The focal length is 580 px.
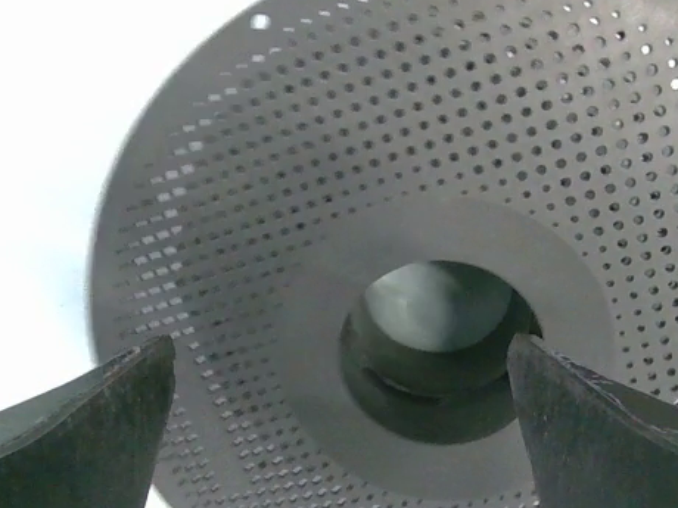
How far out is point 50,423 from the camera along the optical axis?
89 millimetres

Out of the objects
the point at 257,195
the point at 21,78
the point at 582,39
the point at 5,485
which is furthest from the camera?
the point at 21,78

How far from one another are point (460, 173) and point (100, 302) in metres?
0.10

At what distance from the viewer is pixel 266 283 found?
0.507 feet

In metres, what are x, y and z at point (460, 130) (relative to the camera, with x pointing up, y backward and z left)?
(0.029, -0.136, -0.029)

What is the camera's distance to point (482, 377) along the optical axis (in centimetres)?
18.2

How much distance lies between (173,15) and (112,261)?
0.316 ft

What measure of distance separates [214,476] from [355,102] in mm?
118

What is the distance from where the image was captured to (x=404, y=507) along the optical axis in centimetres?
16.8

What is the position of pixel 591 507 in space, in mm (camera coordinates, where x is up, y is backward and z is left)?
(-45, -98, -45)

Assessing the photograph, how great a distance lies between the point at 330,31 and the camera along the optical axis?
13.6 cm

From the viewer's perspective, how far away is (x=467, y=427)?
16.4 centimetres

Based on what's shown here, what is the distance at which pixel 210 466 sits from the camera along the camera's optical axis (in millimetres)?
173

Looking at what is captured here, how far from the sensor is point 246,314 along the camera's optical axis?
0.16 metres

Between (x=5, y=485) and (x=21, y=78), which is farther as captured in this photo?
(x=21, y=78)

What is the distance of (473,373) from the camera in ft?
0.61

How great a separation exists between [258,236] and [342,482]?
0.255ft

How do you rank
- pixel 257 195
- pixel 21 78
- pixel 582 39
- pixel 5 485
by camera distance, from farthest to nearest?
1. pixel 21 78
2. pixel 257 195
3. pixel 582 39
4. pixel 5 485

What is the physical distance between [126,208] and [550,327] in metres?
0.12

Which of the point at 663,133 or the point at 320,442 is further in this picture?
the point at 320,442

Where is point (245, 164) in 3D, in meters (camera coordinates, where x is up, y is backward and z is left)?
(0.022, -0.146, 0.023)

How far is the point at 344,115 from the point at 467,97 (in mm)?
29

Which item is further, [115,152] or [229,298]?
[115,152]
